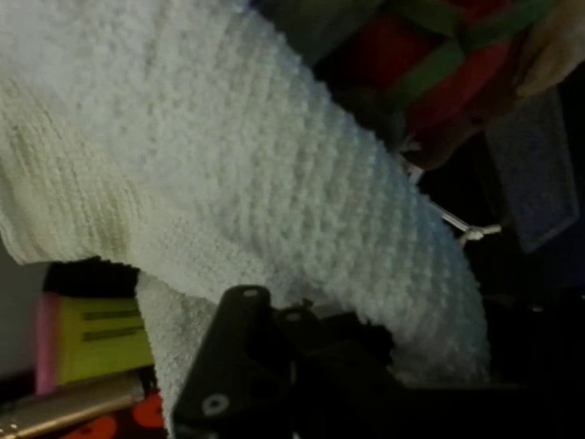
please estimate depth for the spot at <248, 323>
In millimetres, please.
114

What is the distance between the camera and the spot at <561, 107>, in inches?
11.0

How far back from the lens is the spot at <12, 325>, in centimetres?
25.6

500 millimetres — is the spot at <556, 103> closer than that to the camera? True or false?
true

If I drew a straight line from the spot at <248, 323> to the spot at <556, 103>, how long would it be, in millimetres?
242

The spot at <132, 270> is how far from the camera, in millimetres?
256

